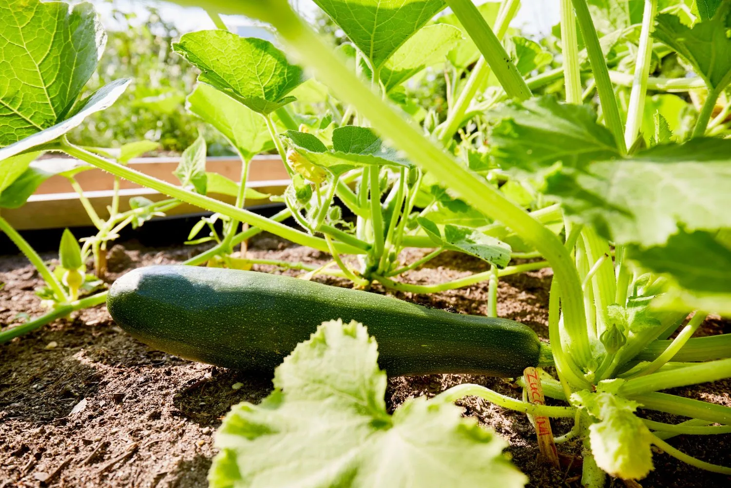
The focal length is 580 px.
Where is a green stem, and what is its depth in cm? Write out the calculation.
Location: (205, 200)
Edges: (63, 148), (359, 253)
Apparent size = sqrt((359 - 63)^2 + (253 - 148)^2) = 314 px
True size: about 21.4 cm
Depth = focal length * true size / apparent size = 580 * 21.4 / 314 = 39.5 cm
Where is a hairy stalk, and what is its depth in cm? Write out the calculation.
Location: (461, 280)
Edges: (375, 278), (548, 264)
Apparent size = sqrt((548 - 375)^2 + (278 - 264)^2) = 174 px
True size: about 14.2 cm
Depth = focal length * true size / apparent size = 580 * 14.2 / 174 = 47.3 cm
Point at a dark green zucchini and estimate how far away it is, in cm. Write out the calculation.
Location: (297, 313)
Edges: (106, 302), (549, 353)
Apparent size = sqrt((549 - 106)^2 + (353 - 302)^2) = 446 px
True size: about 29.3 cm
Depth = focal length * true size / apparent size = 580 * 29.3 / 446 = 38.1 cm
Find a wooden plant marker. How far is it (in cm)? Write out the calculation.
Location: (540, 420)
Edges: (529, 367), (556, 467)
Apparent size = sqrt((556 - 529)^2 + (467 - 367)^2) = 104 px
True size: about 5.6 cm
Depth = focal length * true size / apparent size = 580 * 5.6 / 104 = 31.2 cm
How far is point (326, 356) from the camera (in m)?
0.268
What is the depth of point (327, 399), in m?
0.257
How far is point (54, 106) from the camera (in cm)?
38.2
